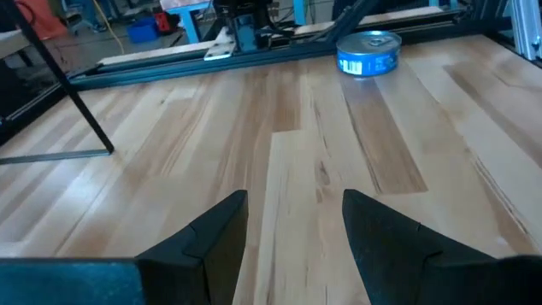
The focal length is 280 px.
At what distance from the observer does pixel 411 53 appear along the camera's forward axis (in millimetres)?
416

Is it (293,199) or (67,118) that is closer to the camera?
(293,199)

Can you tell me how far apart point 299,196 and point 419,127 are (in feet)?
0.48

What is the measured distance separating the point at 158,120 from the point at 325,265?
11.92 inches

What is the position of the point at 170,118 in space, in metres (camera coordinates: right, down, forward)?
(-0.139, -0.047, 0.386)

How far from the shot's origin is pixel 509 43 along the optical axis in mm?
379

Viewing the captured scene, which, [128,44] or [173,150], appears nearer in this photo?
[173,150]

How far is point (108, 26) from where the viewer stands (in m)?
4.34

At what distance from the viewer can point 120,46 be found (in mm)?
3819

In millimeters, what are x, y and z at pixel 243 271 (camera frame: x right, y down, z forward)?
(-19, 83, 192)

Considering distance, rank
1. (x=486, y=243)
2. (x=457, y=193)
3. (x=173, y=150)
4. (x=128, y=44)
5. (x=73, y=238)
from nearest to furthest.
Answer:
(x=486, y=243) < (x=457, y=193) < (x=73, y=238) < (x=173, y=150) < (x=128, y=44)

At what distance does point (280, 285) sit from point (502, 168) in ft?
0.66

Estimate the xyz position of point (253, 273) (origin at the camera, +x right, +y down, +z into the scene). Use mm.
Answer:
(-12, 84, 189)

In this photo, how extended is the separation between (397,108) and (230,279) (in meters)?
0.29

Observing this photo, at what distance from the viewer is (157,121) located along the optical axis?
0.38m

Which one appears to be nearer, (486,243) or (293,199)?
(486,243)

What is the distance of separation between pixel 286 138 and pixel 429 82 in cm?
19.9

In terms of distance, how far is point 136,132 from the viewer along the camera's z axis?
14.57 inches

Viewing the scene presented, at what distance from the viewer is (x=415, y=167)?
238 millimetres

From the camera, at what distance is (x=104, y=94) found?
1.634 ft

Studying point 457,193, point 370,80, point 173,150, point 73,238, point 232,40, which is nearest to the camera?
point 457,193

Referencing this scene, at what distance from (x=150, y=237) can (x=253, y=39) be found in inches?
13.92

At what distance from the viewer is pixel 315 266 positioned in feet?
0.61
